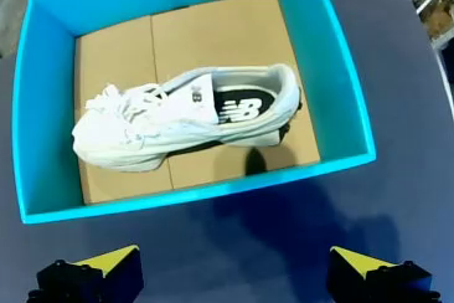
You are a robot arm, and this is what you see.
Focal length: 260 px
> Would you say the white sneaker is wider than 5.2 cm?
yes
